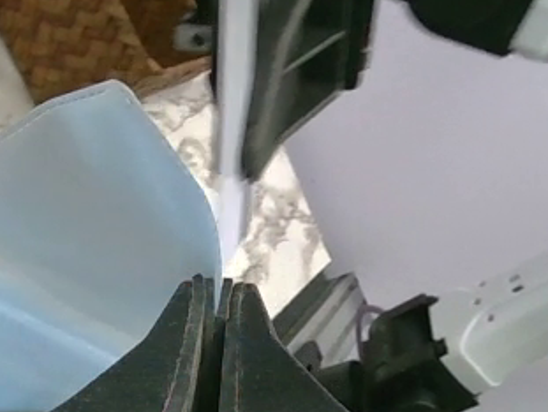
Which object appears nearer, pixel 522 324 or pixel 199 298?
pixel 199 298

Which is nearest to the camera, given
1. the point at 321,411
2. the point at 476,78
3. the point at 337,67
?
the point at 321,411

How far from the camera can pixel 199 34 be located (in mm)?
278

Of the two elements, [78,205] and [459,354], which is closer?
[78,205]

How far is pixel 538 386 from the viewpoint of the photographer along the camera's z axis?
31.37 inches

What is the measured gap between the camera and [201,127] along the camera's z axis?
61.8cm

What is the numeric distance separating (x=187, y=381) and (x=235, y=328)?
23 mm

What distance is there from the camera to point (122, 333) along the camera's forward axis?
0.522 ft

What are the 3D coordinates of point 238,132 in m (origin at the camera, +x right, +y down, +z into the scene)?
(-0.011, -0.022, 0.211)

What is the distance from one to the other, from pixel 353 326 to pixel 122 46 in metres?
0.486

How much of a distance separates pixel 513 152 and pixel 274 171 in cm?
26.5

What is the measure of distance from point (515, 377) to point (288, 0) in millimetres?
695

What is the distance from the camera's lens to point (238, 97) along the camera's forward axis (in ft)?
0.695

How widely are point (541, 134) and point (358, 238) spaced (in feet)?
0.773

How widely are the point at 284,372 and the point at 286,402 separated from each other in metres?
0.011

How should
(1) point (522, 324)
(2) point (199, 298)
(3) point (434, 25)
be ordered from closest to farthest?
1. (2) point (199, 298)
2. (3) point (434, 25)
3. (1) point (522, 324)

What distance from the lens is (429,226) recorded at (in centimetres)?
81.1

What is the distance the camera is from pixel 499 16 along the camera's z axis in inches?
12.91

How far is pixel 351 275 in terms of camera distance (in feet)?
2.762

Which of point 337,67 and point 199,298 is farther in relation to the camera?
point 337,67

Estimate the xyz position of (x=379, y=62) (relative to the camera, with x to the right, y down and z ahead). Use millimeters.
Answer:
(119, -163, 788)

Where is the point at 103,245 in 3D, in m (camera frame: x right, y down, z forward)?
(-0.038, 0.009, 0.152)

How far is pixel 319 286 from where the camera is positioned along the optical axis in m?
0.753
